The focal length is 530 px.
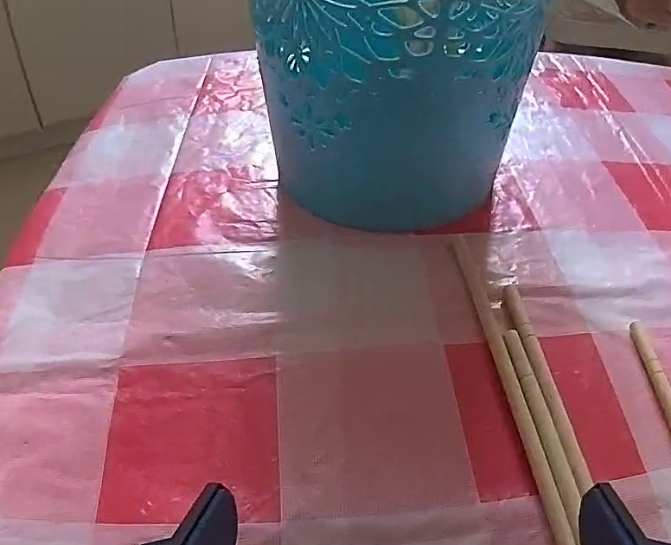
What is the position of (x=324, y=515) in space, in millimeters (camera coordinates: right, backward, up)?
(-4, -132, -64)

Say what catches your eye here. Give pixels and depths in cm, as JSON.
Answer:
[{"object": "red-and-white checked table", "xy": [252, 412], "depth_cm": 15.6}, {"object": "blue cut-out basket", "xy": [399, 23], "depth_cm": 14.5}]

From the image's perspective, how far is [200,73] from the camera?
33.2 centimetres

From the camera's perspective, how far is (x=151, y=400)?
0.16m

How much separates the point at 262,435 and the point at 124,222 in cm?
12.5

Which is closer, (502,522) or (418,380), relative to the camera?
(502,522)

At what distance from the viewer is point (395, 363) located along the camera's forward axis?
167 mm

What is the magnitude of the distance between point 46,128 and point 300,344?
46.73 inches

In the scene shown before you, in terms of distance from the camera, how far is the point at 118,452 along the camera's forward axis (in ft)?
0.48

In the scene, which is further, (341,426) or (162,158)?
(162,158)

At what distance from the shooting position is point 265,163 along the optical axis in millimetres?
251

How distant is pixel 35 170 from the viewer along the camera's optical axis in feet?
3.53

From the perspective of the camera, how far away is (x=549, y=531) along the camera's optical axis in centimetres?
12.3

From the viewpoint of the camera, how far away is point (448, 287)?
0.19 meters

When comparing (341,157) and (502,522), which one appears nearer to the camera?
(502,522)

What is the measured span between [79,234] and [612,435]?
0.741ft

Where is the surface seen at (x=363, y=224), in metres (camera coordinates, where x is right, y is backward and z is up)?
(0.011, -0.213, 0.019)

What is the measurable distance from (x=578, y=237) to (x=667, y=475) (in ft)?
0.36
